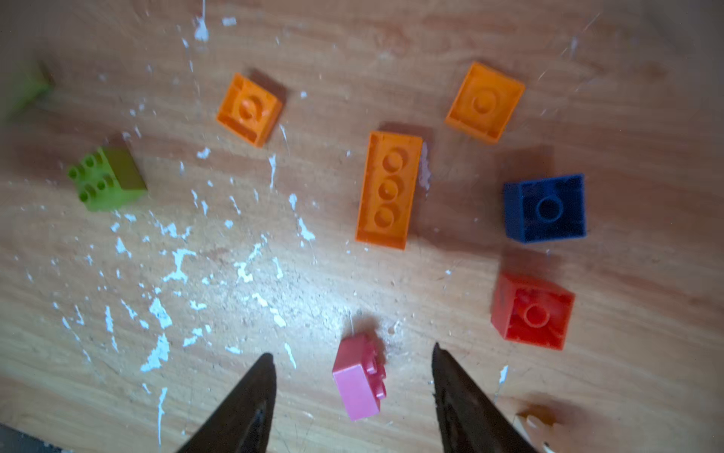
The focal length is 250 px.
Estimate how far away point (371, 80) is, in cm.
16.4
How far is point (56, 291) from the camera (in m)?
0.212
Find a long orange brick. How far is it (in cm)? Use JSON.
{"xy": [388, 190], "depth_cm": 15.9}
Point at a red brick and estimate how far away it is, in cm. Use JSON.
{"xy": [533, 312], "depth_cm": 14.8}
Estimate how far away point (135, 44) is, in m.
0.182
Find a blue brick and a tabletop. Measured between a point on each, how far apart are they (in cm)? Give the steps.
Blue brick: at (545, 207), depth ≈ 14.2 cm
Tabletop: at (352, 47), depth ≈ 16.4 cm
Offset in the image plane ≈ 14.6 cm
Depth offset = 16.4 − 14.2 = 2.2 cm
Total distance = √(offset in the image plane² + depth offset²) = √(14.6² + 2.2²) = 14.8 cm
